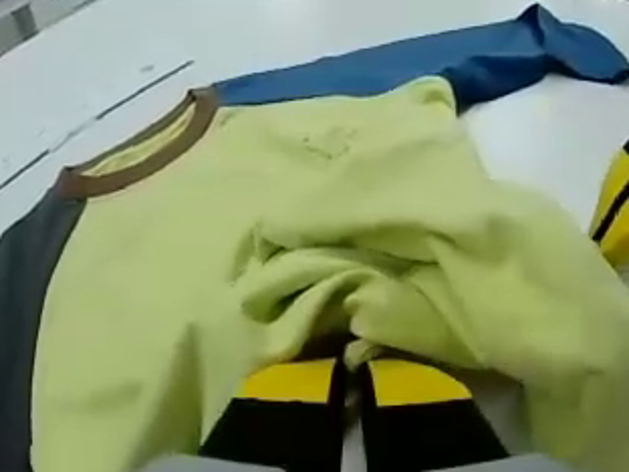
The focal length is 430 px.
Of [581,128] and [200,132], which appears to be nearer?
[581,128]

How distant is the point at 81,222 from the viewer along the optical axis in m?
0.234

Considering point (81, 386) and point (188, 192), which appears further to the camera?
point (188, 192)

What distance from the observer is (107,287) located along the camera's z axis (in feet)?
0.642

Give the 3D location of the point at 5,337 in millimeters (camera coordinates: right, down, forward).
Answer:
(-165, 61, 179)

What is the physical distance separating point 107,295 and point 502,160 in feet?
0.728

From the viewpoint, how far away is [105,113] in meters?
0.340

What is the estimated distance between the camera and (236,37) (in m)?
0.414

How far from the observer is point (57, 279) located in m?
0.204

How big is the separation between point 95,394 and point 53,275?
8.5cm

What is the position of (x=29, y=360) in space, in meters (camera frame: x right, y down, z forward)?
(-0.141, 0.066, 0.170)

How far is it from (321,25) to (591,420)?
1.354 feet

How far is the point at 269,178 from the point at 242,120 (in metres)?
0.071

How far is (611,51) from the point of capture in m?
0.272

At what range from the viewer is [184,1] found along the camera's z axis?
1.877ft

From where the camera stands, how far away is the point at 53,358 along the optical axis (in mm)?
170

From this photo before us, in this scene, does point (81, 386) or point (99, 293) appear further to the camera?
point (99, 293)

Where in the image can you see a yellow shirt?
(347, 289)
